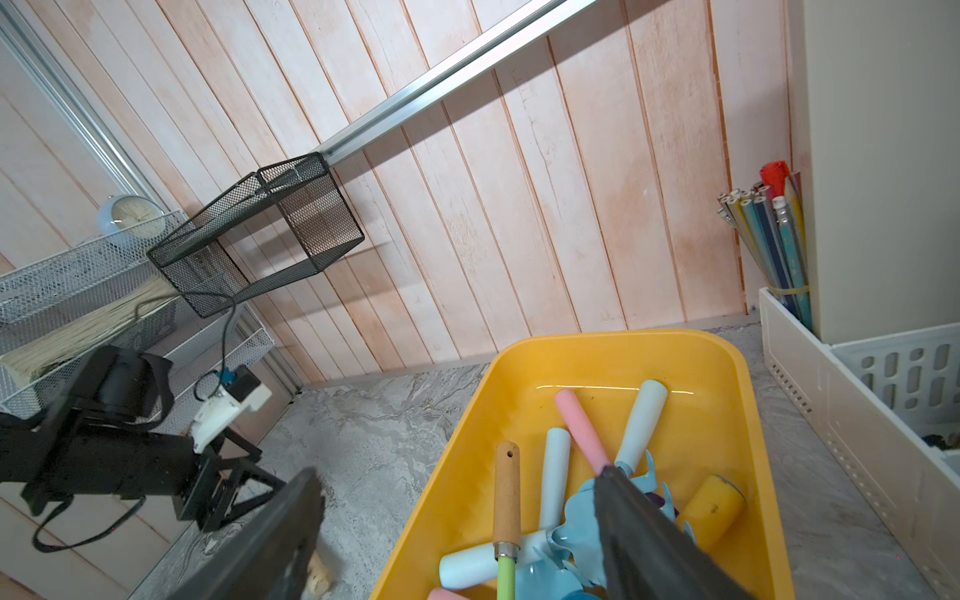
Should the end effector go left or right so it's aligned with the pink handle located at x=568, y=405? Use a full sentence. Relative to the gripper, the pink handle located at x=568, y=405 is on the right.
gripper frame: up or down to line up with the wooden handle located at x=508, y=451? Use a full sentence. For pointing at the wooden handle located at x=508, y=451, the required vertical shift in the end effector's frame is down.
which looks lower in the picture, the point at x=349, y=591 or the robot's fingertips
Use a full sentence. The point at x=349, y=591 is lower in the picture.
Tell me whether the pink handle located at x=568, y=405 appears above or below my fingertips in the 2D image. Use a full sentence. In the 2D image, the pink handle located at x=568, y=405 is above the fingertips.
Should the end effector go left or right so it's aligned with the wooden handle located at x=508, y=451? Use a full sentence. Relative to the gripper, the wooden handle located at x=508, y=451 is on the right.
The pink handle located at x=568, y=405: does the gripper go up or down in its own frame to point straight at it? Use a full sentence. In the gripper's own frame, pointing straight at the pink handle located at x=568, y=405 requires the gripper to move down.
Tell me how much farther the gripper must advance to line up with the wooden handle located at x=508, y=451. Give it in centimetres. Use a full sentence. Along the gripper's pointing direction, the wooden handle located at x=508, y=451 lies ahead of the fingertips by 16.2 centimetres.
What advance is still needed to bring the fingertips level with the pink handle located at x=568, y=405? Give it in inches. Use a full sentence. Along the gripper's pointing direction, the pink handle located at x=568, y=405 lies ahead of the fingertips by 8.9 inches.
